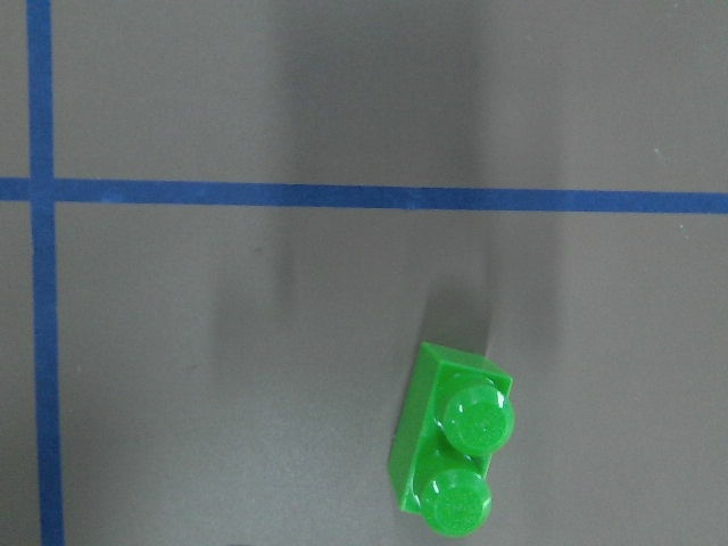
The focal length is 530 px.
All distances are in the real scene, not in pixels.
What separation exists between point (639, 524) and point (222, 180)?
257 millimetres

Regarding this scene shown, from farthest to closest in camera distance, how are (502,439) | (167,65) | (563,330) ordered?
1. (563,330)
2. (167,65)
3. (502,439)

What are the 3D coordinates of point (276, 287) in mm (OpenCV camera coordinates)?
(-39, 7, 234)

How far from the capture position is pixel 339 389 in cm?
23.9

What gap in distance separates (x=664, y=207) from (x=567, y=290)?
61mm

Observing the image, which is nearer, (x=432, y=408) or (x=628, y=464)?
(x=432, y=408)

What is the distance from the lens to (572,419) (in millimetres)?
250

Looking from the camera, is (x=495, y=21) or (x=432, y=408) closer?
(x=432, y=408)

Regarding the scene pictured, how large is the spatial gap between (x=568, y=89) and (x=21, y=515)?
0.310m

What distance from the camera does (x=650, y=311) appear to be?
24.9 centimetres

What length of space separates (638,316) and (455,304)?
0.291ft

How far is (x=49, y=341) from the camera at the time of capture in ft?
0.746

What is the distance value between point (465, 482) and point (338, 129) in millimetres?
153

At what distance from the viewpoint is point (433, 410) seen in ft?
0.675

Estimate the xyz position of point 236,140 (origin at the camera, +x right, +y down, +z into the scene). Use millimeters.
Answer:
(-56, -57, 228)

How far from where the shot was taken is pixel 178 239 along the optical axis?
229 mm

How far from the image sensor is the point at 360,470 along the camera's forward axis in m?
0.243

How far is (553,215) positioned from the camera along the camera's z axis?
9.53 inches

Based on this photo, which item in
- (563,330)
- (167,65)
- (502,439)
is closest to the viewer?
(502,439)

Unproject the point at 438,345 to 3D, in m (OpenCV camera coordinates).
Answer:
(0.033, 0.034, 0.241)

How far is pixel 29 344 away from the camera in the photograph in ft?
0.744

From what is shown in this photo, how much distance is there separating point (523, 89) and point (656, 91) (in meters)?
0.063

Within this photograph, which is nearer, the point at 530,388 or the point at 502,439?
the point at 502,439
